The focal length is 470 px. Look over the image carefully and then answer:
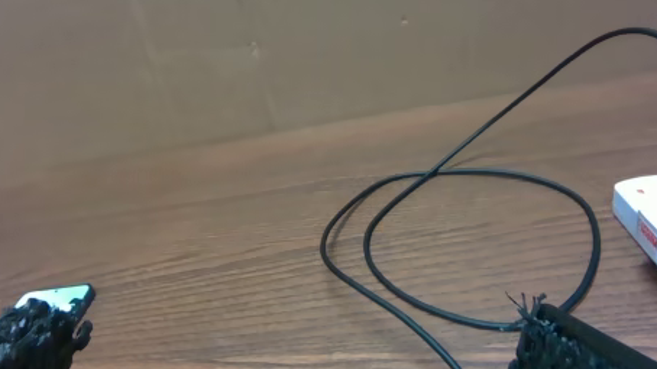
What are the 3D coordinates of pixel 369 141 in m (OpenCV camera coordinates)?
(0.048, -0.052, 0.557)

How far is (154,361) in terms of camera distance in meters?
0.34

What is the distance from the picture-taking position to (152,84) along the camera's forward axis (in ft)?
2.05

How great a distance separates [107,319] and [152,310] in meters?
0.04

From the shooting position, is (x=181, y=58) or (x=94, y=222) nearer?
(x=94, y=222)

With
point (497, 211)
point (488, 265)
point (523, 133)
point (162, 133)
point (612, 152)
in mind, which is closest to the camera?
point (488, 265)

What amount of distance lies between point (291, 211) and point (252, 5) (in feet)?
0.90

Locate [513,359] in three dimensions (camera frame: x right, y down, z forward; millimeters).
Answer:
(106, 101, 283)

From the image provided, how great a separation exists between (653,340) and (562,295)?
2.01 inches

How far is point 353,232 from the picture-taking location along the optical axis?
0.42 meters

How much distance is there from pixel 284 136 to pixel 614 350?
0.56 metres

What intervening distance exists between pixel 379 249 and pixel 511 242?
3.93 inches

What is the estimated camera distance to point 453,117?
0.56m

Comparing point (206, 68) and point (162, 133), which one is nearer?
point (206, 68)

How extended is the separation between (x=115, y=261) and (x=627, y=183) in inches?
17.54

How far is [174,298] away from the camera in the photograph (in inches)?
15.32

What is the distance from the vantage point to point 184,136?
66.1 cm

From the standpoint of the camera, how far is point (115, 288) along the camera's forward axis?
417mm

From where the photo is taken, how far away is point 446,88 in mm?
595

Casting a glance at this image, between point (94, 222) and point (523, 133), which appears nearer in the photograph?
point (523, 133)

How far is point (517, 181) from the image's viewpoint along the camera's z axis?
16.93 inches

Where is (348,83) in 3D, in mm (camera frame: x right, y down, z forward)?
(24, -131, 602)

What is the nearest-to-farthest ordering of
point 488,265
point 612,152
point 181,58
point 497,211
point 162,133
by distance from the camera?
point 488,265
point 497,211
point 612,152
point 181,58
point 162,133
